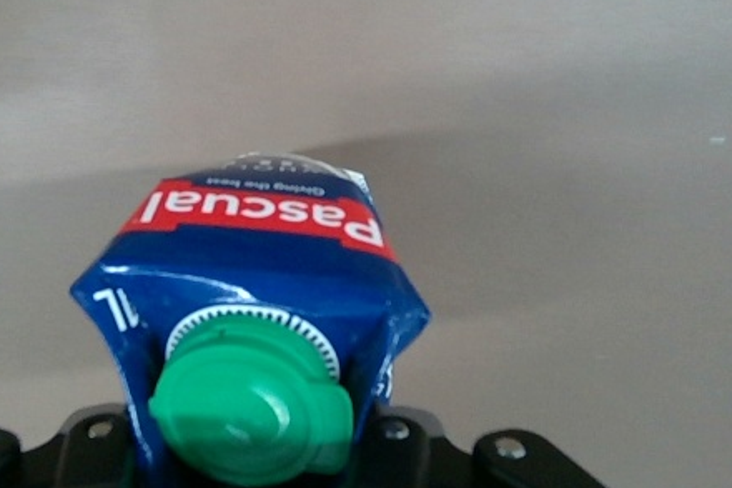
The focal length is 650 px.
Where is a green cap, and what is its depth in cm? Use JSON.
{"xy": [253, 400], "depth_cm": 10.6}
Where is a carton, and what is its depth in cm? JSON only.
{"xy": [247, 285], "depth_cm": 11.3}
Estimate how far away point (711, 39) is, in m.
0.350
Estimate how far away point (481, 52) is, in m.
0.343
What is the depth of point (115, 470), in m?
0.101
